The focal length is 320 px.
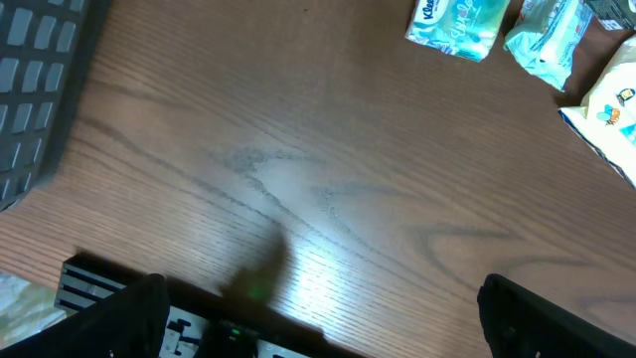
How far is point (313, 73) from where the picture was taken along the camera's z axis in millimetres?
314

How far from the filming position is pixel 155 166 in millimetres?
344

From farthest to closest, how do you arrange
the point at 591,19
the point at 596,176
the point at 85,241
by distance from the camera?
the point at 85,241, the point at 596,176, the point at 591,19

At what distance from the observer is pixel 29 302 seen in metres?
0.393

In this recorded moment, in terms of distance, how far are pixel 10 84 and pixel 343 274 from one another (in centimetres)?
33.3

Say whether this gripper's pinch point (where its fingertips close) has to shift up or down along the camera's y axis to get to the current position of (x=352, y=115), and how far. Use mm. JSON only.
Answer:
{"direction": "up", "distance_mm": 97}

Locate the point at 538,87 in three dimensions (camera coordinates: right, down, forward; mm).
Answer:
(207, -88, 304)

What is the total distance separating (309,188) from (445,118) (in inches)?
6.00

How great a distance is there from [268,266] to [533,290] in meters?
0.290

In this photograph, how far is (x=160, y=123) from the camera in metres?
0.334

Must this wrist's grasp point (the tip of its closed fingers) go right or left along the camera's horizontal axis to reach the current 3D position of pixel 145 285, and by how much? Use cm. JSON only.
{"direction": "left", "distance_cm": 4.7}

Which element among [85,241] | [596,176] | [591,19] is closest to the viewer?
[591,19]

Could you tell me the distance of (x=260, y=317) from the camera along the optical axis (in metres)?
0.376

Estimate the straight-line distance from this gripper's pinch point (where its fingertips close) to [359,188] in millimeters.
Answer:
245

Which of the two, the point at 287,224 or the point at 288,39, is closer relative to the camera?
the point at 288,39

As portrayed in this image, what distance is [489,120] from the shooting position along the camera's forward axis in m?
0.313

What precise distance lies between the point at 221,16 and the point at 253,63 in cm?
5.3

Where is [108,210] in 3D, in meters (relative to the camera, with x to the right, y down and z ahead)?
(-0.238, 0.034, 0.359)

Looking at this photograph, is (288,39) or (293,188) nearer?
(288,39)

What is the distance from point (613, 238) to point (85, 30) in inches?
22.19

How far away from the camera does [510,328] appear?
0.077m

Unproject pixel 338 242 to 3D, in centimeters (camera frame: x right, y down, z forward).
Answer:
(1.9, 6.8, 35.0)

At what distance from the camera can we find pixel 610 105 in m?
0.266

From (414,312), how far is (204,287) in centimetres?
24.3

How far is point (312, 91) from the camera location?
31.8 centimetres

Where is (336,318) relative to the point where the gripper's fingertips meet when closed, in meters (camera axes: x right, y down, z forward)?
(0.019, 0.126, 0.275)
